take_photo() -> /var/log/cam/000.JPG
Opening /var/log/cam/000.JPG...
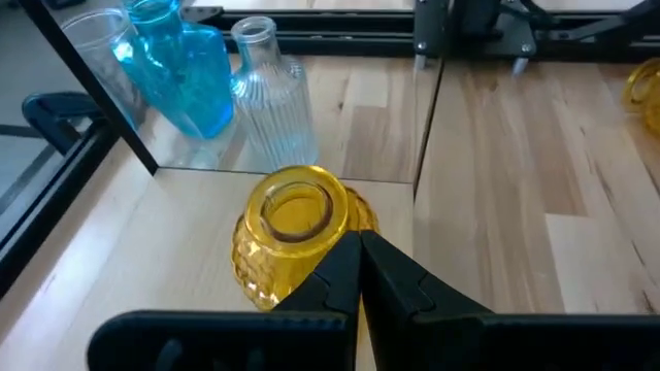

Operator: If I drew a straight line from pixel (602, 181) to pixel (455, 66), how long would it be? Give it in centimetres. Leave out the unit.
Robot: 19.1
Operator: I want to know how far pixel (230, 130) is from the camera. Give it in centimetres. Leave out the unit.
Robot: 34.7
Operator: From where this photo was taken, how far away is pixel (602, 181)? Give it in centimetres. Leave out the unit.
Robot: 27.5
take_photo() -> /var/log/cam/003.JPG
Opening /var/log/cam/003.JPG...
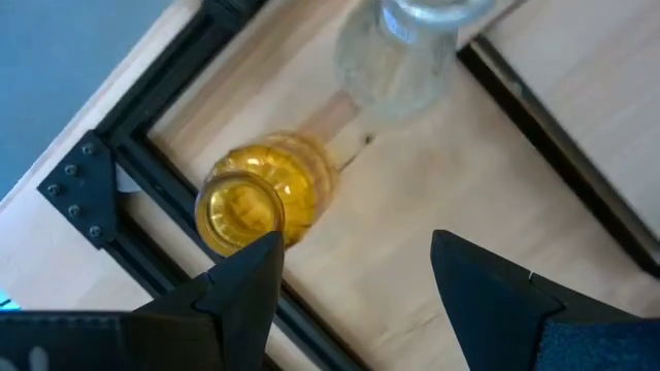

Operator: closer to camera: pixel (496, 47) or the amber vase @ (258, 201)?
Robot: amber vase @ (258, 201)
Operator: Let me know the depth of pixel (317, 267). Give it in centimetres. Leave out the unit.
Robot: 24.7
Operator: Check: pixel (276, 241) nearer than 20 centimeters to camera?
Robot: yes
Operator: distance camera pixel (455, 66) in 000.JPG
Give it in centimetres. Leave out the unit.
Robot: 38.1
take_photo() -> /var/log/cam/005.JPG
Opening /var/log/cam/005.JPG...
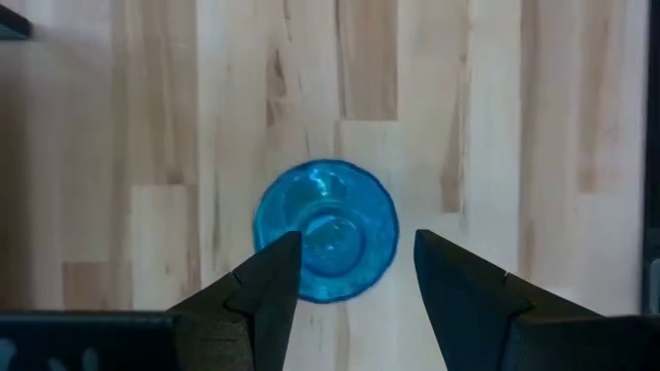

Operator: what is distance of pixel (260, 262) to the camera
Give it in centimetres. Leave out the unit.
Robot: 8.0
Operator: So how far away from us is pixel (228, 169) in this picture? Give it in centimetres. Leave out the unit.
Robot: 21.9
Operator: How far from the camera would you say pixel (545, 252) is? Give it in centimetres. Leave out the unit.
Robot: 23.8
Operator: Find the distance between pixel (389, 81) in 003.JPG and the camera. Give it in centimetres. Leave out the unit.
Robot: 21.8
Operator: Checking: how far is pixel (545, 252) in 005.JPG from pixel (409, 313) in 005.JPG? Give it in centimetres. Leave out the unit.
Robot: 10.7
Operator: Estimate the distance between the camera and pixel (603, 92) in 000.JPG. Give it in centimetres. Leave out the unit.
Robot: 33.6
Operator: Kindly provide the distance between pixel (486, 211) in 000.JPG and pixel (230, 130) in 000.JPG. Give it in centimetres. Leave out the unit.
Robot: 25.6
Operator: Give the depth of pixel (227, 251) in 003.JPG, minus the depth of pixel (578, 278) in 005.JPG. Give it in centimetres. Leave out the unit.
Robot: -10.9
